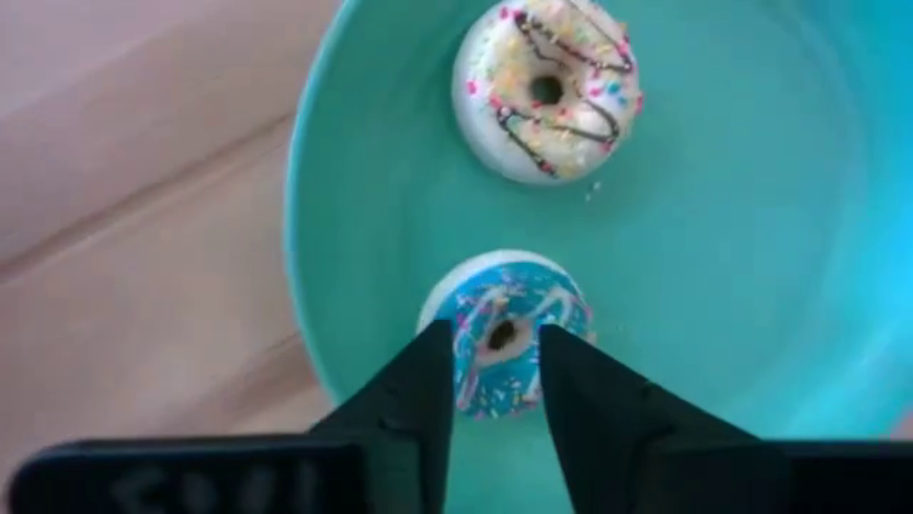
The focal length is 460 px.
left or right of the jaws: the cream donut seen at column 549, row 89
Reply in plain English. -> Aligning the TCP with the cream donut seen at column 549, row 89 requires a shift to the right.
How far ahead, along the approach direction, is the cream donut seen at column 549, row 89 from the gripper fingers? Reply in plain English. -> The cream donut seen at column 549, row 89 lies ahead of the gripper tips, along the gripper axis, by 2.4 centimeters.
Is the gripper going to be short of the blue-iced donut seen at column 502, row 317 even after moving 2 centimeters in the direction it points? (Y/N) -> N.
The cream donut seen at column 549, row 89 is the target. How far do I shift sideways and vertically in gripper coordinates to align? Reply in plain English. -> Aligning the claw with the cream donut seen at column 549, row 89 in the gripper's own frame takes 1.2 centimeters to the right and 5.7 centimeters up.
